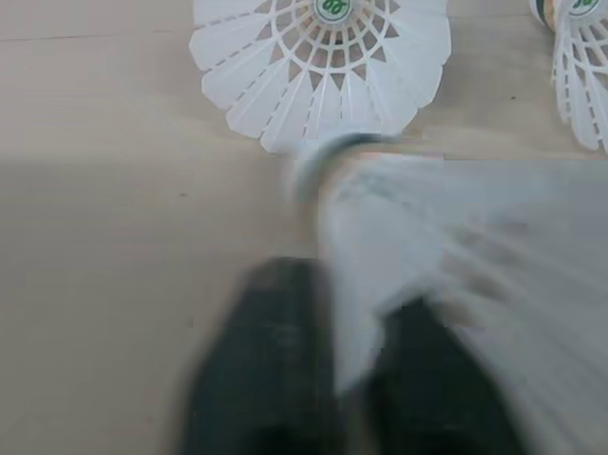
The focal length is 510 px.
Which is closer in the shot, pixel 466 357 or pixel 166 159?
pixel 466 357

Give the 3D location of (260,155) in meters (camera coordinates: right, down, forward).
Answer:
(-0.013, -0.021, 0.151)

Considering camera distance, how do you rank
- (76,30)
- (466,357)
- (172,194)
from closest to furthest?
(466,357) < (172,194) < (76,30)

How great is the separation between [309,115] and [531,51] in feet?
0.27

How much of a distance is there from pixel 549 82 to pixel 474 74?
0.02 metres

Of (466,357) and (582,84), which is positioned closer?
(466,357)

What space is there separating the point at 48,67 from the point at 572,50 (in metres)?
0.18

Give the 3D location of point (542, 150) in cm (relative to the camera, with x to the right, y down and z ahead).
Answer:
(6.6, -2.1, 14.4)

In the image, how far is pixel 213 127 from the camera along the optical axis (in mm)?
161

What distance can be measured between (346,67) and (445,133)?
35mm

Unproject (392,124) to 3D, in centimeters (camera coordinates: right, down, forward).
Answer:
(2.3, -2.7, 13.7)

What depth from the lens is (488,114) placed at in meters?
0.15

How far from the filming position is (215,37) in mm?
144

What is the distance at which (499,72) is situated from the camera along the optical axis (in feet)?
0.55

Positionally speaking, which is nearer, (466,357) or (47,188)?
(466,357)

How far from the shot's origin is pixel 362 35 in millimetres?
146

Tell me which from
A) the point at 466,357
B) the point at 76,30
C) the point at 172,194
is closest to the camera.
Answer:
the point at 466,357

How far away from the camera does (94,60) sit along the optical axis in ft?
0.61

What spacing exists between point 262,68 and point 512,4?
0.10 meters

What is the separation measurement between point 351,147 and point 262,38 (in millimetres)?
43

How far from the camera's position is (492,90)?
16.1cm

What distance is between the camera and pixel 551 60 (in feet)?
0.55

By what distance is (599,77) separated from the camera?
0.477 feet
